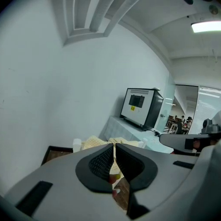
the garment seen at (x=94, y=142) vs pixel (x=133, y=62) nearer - The garment seen at (x=94, y=142)
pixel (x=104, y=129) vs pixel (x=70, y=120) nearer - Pixel (x=70, y=120)
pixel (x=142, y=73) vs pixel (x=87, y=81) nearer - Pixel (x=87, y=81)
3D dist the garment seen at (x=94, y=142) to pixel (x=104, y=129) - 35.6 in
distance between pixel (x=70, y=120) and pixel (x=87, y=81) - 23.3 in
